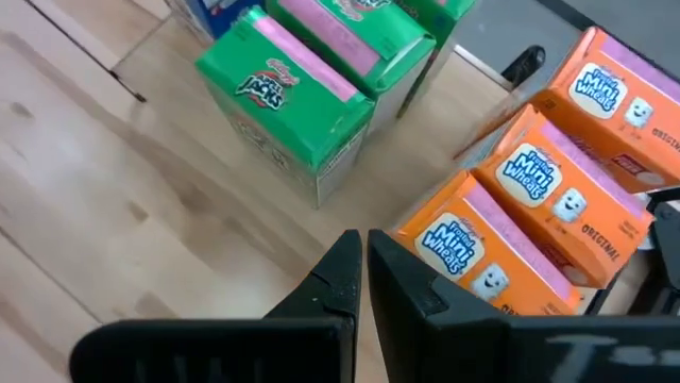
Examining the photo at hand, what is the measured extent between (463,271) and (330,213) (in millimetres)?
139

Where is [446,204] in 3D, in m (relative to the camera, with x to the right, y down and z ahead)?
(0.045, 0.005, 0.142)

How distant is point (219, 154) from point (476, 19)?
4.627 ft

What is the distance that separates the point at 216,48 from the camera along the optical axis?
0.151 m

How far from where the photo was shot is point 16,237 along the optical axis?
28.9cm

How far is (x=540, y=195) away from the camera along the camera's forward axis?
0.470ft

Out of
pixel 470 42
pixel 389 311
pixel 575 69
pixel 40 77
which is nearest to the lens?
pixel 389 311

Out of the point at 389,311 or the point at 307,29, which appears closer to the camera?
the point at 389,311

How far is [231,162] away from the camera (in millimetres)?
268

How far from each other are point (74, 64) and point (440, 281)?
391 mm

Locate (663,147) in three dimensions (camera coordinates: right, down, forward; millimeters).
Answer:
(144, -19, 152)

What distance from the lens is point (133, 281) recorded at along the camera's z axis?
0.288 metres

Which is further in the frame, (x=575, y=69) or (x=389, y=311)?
(x=575, y=69)

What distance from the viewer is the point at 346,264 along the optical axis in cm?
8.0

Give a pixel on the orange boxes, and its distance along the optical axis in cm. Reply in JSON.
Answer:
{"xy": [499, 250], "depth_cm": 13.6}

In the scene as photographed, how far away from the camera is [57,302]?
0.281 metres

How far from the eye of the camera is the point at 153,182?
1.000ft

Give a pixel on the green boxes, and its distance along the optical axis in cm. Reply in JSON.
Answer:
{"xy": [292, 97], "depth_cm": 14.6}

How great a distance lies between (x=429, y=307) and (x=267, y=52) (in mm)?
128
